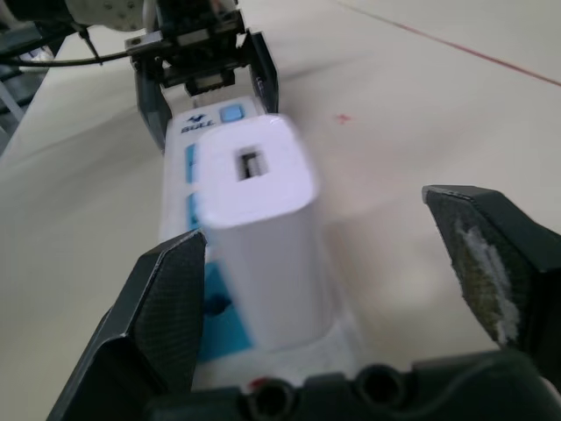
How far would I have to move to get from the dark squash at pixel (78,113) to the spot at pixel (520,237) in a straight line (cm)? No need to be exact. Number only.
not in this picture

